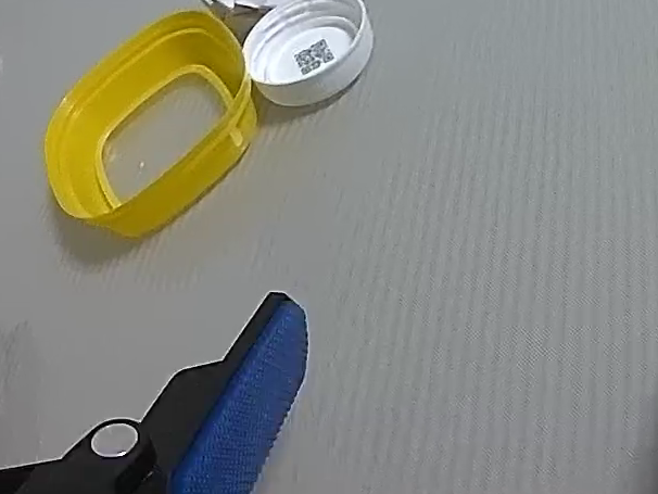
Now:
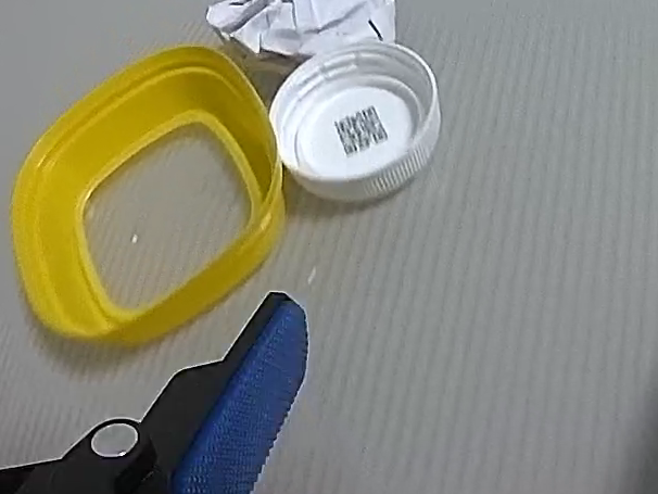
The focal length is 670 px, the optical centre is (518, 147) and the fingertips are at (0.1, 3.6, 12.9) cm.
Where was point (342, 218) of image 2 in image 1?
[302, 120]
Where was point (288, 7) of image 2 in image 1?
out of view
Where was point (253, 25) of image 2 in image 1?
out of view
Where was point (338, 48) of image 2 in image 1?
out of view
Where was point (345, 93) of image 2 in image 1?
[303, 34]
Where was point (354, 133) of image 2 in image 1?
[309, 59]
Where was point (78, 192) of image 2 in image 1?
[98, 135]
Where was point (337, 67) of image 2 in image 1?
[295, 14]
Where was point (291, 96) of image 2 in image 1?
[259, 38]
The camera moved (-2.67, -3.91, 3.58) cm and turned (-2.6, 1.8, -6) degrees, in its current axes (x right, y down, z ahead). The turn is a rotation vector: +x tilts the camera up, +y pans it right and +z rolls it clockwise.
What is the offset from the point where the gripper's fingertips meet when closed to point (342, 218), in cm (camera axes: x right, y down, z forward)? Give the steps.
Match in image 1: (302, 120)
Lens distortion: small
Without the rotation = (302, 120) rotated by (2.6, -1.8, 6) degrees = (283, 65)
Parallax in y = 65 − 218 = -153 px
Pixels from centre = 65 − 147 = -82 px
Depth = (focal length × move down − pixels from centre × move ahead) ÷ parallax = (670 × (-3.91) − (-82) × 3.58) ÷ (-153) = (-2619.7 − (-293.56)) ÷ (-153) = -2326.14 ÷ (-153) = 15.2 cm
Right of the camera = (x − centre x) × depth ÷ focal length = (342 − 518) × 15.2 ÷ 670 = -4.0 cm
Down from the camera = (y − centre y) × depth ÷ focal length = (218 − 147) × 15.2 ÷ 670 = 1.6 cm
From the fingertips = (right, down, depth) − fingertips = (-4.0, 1.6, 15.2) − (0.1, 3.6, 12.9) = (-4.1, -2.0, 2.3) cm
Would closing now pinch that exact spot? no
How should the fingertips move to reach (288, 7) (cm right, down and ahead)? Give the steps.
Match in image 1: out of view, so can't triangulate
Depth ≈ 15.8 cm
Right of the camera ≈ -5.8 cm
Down from the camera ≈ -3.5 cm
From the fingertips = (right, down, depth) − fingertips = (-5.8, -3.5, 15.8) − (0.1, 3.6, 12.9) = (-5.9, -7.1, 2.9) cm
Would closing now pinch that exact spot? no
